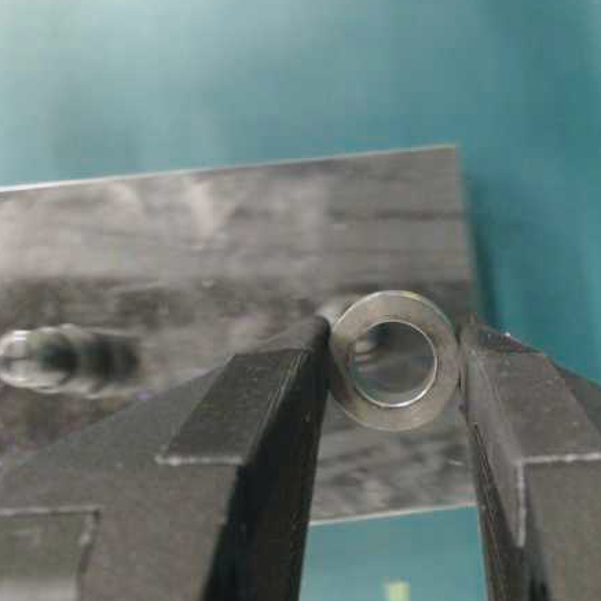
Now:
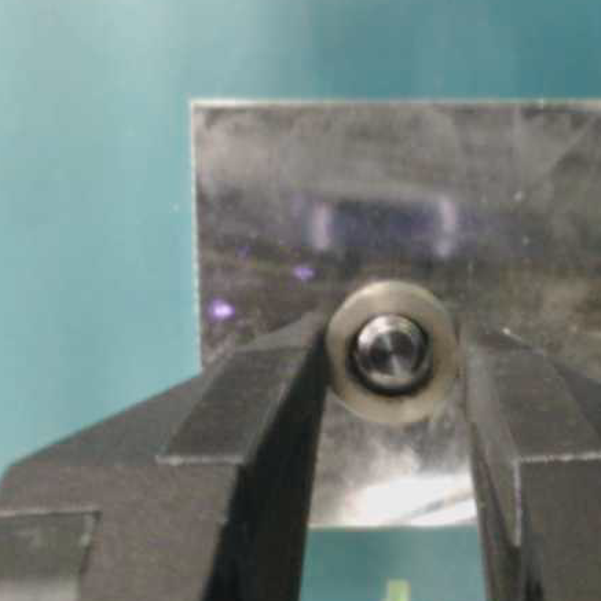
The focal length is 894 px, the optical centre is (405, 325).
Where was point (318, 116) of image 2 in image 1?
[21, 198]
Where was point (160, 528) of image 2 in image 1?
on the gripper
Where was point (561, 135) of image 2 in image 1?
[228, 193]
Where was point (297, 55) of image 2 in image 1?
[26, 159]
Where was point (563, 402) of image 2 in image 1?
on the gripper
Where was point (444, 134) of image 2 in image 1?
[130, 202]
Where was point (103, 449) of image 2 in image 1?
on the gripper
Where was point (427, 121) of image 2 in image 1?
[112, 192]
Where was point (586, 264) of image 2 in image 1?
[262, 298]
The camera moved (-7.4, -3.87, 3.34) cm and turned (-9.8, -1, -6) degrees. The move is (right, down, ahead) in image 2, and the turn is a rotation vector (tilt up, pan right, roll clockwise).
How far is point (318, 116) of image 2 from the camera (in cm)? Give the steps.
Same point in image 1: (21, 198)
Lens distortion: small
With the camera's turn undone = (21, 198) rotated by (9.8, 1, 6) degrees = (47, -3)
Parallax in x = 47 - 318 = -271 px
Pixels from centre = 47 - 405 = -358 px
Depth = (focal length * move right - pixels from centre * move ahead) / parallax = (894 * (-7.4) - (-358) * 3.34) / (-271) = (-6615.6 - (-1195.72)) / (-271) = -5419.88 / (-271) = 20.0 cm
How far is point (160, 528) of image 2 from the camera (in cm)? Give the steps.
Same point in image 1: it moves with the camera, so can't triangulate
Estimated depth: about 7.9 cm
